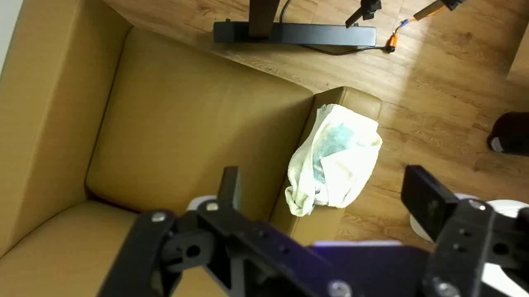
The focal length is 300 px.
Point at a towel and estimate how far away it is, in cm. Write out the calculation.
Location: (347, 165)
Opposite edges: (306, 215), (357, 113)
Span in pixels = √((357 − 306)² + (215 − 113)²) = 114 px
True span ≈ 25.7 cm
Distance from the camera = focal length × true span / span in pixels = 300 × 25.7 / 114 = 67.6 cm
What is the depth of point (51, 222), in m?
0.756
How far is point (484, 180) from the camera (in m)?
1.441
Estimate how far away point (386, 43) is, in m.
1.341
